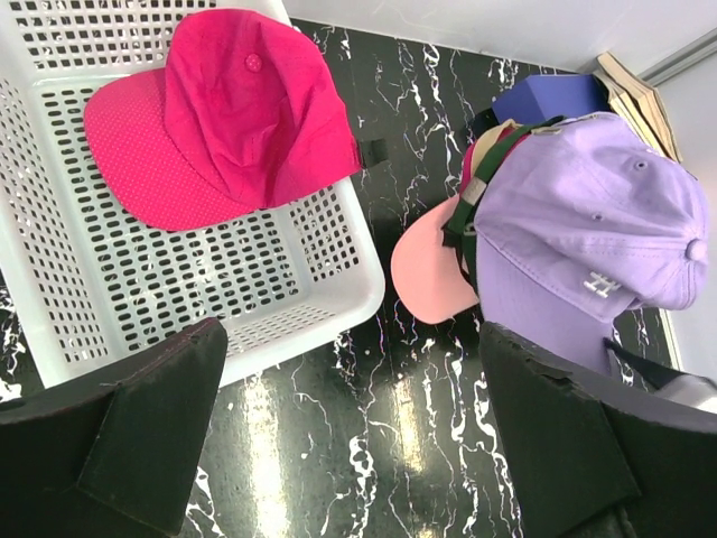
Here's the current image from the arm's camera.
### Point to the magenta fabric cap, then give the depth in millimetres.
(224, 111), 420 mm

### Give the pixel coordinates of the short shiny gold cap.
There isn't a short shiny gold cap in this view.

